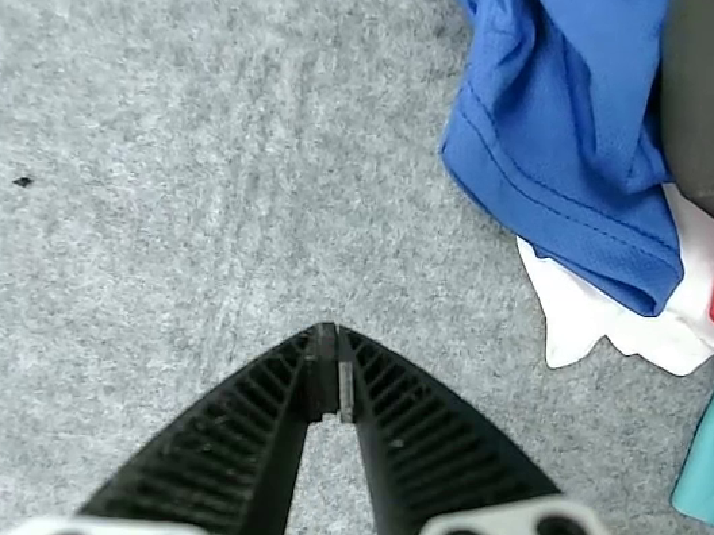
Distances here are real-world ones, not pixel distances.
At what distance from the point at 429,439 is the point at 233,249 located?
137 mm

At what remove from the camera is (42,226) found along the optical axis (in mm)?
217

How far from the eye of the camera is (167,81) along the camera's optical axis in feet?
0.660

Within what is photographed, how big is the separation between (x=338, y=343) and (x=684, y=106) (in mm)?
96

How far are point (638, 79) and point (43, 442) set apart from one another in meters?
0.239

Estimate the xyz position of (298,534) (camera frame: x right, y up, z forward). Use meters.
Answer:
(-0.023, -0.105, 0.248)

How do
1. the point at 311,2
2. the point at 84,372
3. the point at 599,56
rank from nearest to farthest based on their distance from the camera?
1. the point at 599,56
2. the point at 311,2
3. the point at 84,372

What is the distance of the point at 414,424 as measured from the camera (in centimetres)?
10.0

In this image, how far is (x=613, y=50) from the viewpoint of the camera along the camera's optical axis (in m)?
0.144

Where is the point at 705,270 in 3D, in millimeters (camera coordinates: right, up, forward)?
(101, -1, 179)

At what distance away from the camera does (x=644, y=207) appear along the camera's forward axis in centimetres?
17.1

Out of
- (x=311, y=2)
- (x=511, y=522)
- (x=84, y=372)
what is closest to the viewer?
(x=511, y=522)

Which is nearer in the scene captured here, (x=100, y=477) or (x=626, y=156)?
(x=626, y=156)

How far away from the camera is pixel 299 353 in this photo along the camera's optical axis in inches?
4.82

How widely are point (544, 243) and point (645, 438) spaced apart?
109 mm

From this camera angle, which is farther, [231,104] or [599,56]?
[231,104]

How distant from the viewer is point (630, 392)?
23.0 centimetres

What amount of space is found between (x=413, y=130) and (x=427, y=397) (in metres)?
0.119

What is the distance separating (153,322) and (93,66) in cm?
9.0

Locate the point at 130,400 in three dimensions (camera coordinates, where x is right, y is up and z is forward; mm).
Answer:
(-85, -50, 235)

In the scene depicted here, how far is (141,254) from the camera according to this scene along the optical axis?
0.718 feet

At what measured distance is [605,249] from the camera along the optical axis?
173 mm

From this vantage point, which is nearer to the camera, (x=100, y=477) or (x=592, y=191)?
(x=592, y=191)
